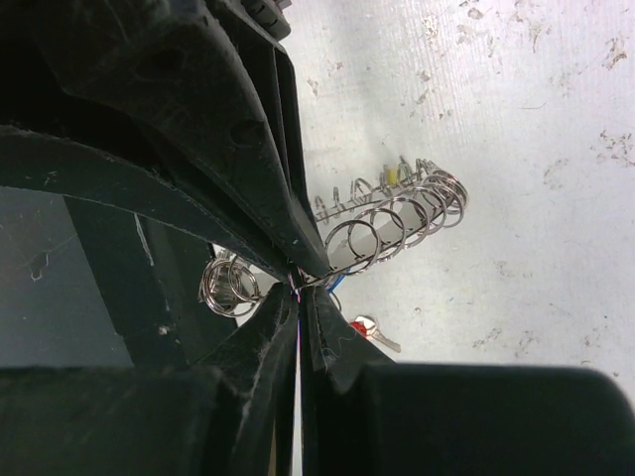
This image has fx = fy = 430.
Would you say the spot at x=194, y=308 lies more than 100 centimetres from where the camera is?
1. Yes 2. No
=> 2
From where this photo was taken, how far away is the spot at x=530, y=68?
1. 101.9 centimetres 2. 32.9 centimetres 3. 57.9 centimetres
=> 2
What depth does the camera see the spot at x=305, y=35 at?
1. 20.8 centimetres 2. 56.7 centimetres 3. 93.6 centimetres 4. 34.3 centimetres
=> 4
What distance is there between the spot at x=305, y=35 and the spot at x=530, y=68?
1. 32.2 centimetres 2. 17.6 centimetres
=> 2
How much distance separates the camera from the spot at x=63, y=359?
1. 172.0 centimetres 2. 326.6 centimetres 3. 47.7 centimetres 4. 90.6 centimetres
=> 3
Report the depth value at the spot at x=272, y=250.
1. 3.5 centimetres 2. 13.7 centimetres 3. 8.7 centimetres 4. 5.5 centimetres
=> 2
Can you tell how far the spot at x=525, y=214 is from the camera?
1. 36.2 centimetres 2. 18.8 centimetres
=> 1
